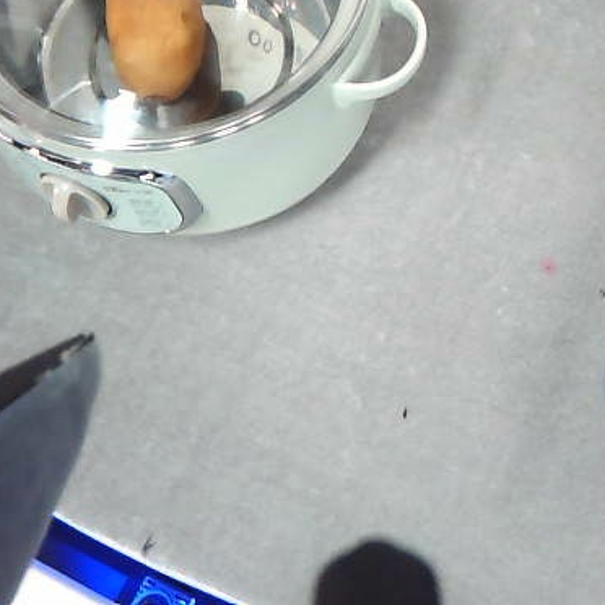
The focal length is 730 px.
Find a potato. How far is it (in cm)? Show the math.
Position in the image: (155, 26)
Edges: (110, 41), (204, 27)
Span in the image = √((204 - 110)² + (41 - 27)²) = 95 px
Real span ≈ 5.6 cm
Distance from the camera = focal length × real span / span in the image = 730 × 5.6 / 95 = 43.0 cm
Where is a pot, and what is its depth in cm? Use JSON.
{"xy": [184, 158], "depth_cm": 37.1}
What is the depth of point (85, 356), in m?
0.117
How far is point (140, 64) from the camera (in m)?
0.427
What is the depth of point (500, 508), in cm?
42.7
